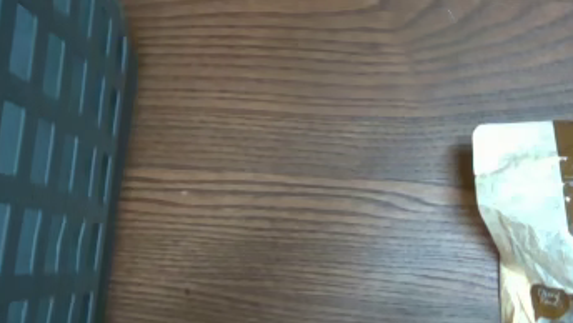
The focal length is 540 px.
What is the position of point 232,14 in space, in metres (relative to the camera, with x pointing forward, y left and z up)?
(0.363, 0.033, 0.094)

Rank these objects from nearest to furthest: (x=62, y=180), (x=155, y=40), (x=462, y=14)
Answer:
1. (x=62, y=180)
2. (x=462, y=14)
3. (x=155, y=40)

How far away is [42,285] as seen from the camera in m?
0.244

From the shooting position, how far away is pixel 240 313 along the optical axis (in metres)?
0.324

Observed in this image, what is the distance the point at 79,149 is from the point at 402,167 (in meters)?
0.177

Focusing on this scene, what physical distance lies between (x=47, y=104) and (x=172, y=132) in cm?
11.7

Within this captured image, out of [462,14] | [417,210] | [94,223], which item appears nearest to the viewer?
[94,223]

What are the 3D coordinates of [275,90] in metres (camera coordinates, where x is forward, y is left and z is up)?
(0.348, 0.006, 0.044)

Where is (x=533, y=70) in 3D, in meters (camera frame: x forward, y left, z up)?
(0.326, -0.154, 0.057)

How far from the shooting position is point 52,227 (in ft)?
0.817

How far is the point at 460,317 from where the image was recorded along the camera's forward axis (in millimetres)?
303

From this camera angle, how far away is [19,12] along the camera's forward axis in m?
0.214

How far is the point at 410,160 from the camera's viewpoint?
326 millimetres

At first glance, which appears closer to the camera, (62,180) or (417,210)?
(62,180)

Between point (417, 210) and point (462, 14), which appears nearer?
point (417, 210)

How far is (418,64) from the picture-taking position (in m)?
0.338

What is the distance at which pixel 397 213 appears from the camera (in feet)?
1.054

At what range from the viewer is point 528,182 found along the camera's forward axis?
26.8 cm

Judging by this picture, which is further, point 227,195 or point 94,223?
point 227,195

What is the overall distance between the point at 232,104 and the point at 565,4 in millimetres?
220

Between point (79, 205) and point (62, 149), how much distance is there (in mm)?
36

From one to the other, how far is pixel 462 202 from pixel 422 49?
10.0 cm

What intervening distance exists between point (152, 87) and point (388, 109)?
15.0 cm
